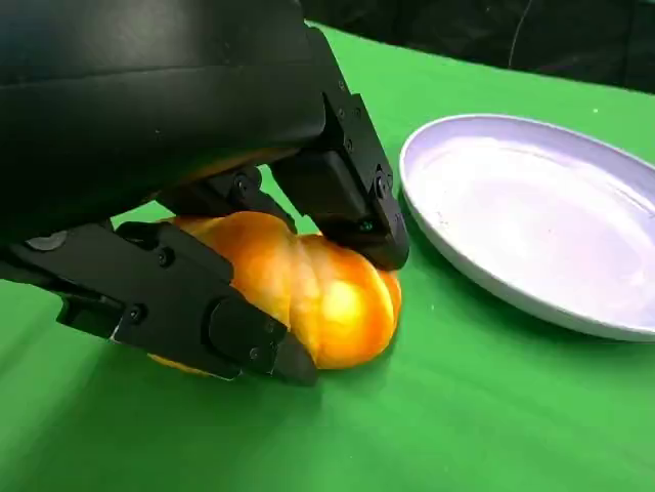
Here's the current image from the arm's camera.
camera to the plate at x=541, y=215 distance pls
Report lengths in millimetres.
Answer:
242
In the actual world, the plate at x=541, y=215 is how far from the bread at x=328, y=293 in millimetres?
Answer:
172
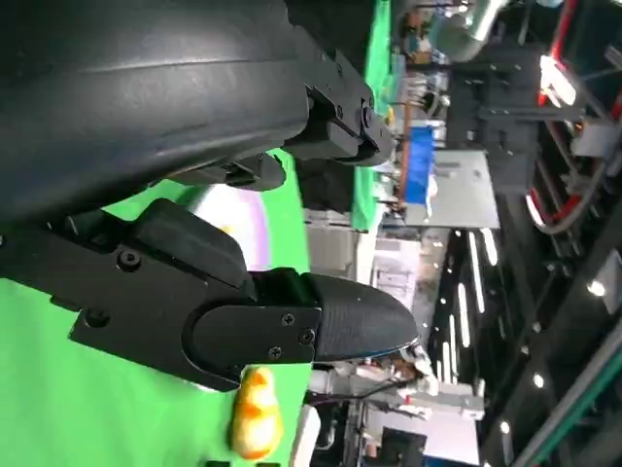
camera to the plate at x=233, y=219 distance pls
Report lengths in millimetres.
Answer:
393
In the actual world, the surface at x=599, y=424 is how far from the plate at x=233, y=219 in millimetres?
Answer:
5405
